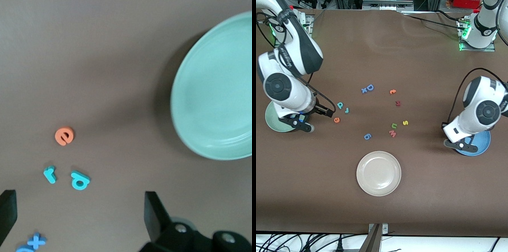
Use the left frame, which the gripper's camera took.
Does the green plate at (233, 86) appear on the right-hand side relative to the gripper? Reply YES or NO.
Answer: YES
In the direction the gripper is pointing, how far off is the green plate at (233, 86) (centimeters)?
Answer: 15.5
